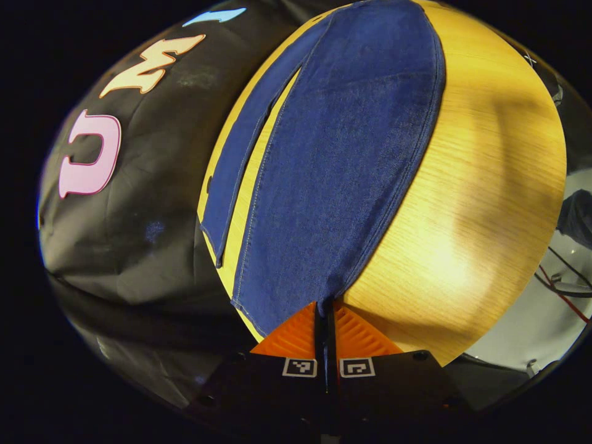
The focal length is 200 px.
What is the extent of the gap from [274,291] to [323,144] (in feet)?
0.538

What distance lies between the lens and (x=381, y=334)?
3.21 inches

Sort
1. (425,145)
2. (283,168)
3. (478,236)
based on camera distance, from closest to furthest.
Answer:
(478,236) → (425,145) → (283,168)

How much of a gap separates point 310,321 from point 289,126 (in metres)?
0.196

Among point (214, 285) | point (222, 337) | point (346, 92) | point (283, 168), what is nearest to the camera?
point (346, 92)

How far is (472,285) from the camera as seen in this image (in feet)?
0.198

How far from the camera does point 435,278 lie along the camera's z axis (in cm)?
7.7

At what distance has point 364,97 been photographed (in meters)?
0.111

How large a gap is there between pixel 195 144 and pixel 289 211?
514mm

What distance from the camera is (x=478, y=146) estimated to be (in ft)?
0.188

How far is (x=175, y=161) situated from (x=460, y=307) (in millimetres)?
660

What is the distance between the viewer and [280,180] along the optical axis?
186 millimetres

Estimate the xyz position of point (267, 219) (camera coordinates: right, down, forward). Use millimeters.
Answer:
(-30, -3, 202)

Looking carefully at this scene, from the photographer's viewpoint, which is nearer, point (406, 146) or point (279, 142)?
point (406, 146)

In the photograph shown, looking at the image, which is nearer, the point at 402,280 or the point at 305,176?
the point at 402,280

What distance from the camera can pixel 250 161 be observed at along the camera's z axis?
0.264m

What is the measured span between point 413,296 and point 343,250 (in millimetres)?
56

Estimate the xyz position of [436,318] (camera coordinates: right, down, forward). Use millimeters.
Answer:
(72, 59, 72)

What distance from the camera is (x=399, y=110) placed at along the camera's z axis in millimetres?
90

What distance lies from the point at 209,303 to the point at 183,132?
614mm

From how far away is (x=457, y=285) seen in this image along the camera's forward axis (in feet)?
0.219

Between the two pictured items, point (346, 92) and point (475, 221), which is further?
point (346, 92)

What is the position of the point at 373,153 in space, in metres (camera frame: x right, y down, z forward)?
(0.046, -0.048, 0.108)
